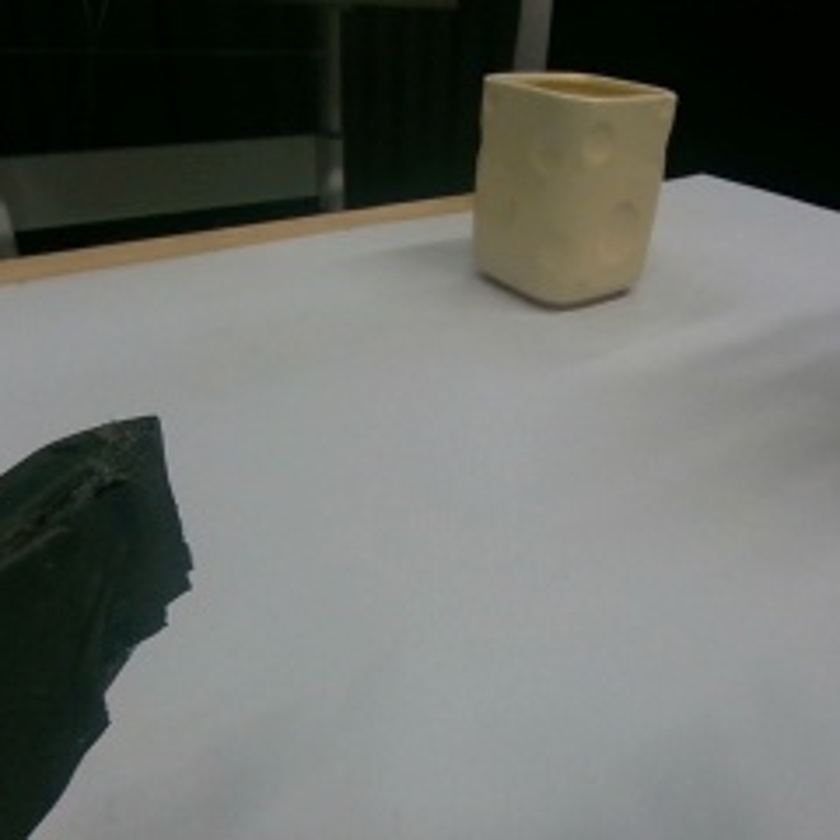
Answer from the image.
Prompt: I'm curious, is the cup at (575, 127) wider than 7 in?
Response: no

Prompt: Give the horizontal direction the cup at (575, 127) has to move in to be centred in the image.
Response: left

